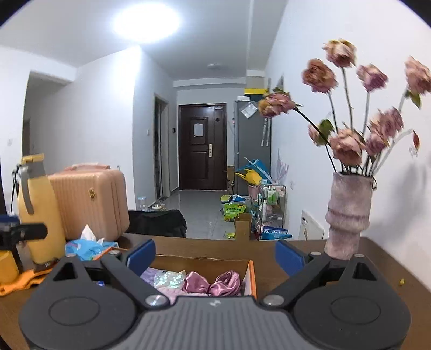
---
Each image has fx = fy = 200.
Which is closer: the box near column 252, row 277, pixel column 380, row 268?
the box near column 252, row 277
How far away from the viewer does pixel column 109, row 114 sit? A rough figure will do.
~254 centimeters
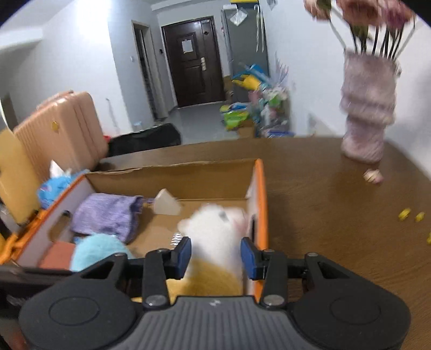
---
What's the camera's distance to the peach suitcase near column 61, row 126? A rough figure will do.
~36 centimeters
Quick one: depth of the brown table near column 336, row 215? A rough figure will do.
~25 centimeters
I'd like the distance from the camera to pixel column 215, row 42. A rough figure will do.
~345 centimeters
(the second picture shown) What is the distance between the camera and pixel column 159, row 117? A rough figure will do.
~358 centimeters
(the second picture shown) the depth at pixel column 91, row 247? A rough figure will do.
~20 centimeters
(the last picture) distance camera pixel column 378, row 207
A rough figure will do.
~25 centimeters
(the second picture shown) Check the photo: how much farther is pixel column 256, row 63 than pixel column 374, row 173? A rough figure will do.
~202 centimeters
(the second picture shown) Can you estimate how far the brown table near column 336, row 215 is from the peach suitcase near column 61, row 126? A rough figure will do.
~59 centimeters
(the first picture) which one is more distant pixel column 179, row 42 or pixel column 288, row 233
pixel column 179, row 42
